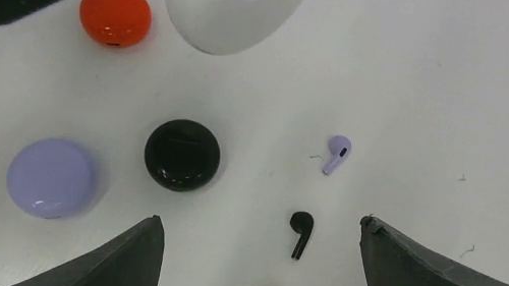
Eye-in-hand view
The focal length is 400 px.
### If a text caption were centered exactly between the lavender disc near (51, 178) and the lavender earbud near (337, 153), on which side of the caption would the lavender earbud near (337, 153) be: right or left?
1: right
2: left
1

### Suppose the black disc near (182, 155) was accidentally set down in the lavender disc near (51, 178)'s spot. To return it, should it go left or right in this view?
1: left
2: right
2

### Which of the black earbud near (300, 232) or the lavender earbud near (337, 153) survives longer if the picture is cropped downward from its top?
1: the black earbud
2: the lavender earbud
1

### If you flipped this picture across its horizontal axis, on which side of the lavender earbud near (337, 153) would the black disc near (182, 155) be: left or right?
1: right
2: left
2

